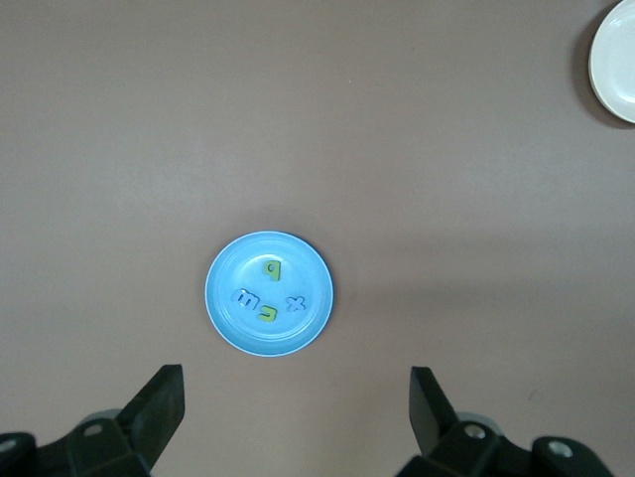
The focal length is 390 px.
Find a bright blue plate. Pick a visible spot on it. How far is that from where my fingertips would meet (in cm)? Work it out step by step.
Where the fingertips would meet: at (296, 388), depth ≈ 16.4 cm
Bright blue plate: at (223, 318), depth ≈ 61.4 cm
Ahead = object depth − fingertip depth = 61.4 − 16.4 = 45.0 cm
Right of the fingertips ≈ -14.4 cm
Down from the fingertips ≈ 5.9 cm
Straight-line distance = √(ahead² + right² + down²) = √(45.0² + (-14.4)² + 5.9²) = 47.6 cm
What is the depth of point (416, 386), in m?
0.139
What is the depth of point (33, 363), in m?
0.624
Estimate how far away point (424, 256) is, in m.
0.624
